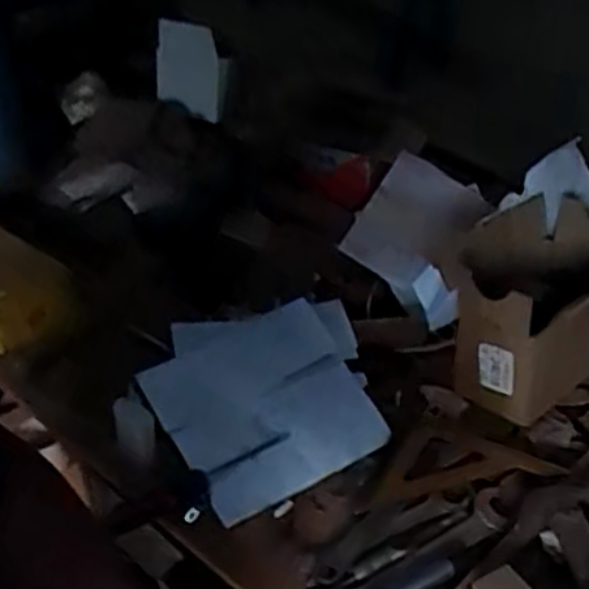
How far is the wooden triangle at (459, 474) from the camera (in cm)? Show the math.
Endpoints: (360, 505), (566, 469)
Real size ≈ 22.3 cm
Size in the image = √((566 − 360)² + (505 − 469)²) = 209 px
Focal length ≈ 830 px
Depth = focal length × real size ÷ size in the image = 830 × 22.3 ÷ 209 = 88.6 cm
